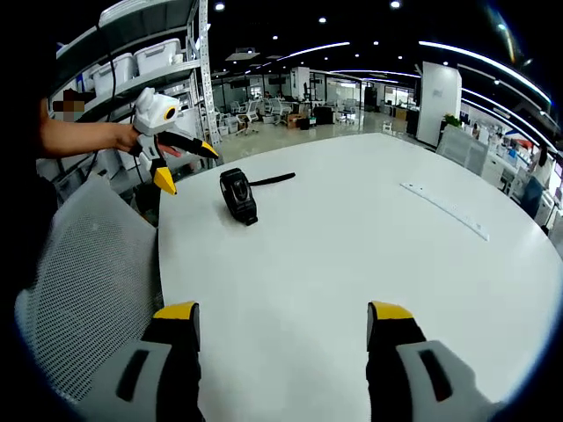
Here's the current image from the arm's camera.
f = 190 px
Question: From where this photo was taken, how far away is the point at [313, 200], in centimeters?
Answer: 39.0cm or so.

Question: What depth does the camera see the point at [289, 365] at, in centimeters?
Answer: 15.2cm from the camera.

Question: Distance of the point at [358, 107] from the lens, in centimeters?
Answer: 511.7cm or so.

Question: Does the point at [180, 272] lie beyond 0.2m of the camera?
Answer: yes

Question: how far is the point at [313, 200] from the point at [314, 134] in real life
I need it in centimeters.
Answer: It's about 392.4cm.

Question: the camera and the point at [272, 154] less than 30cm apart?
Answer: no

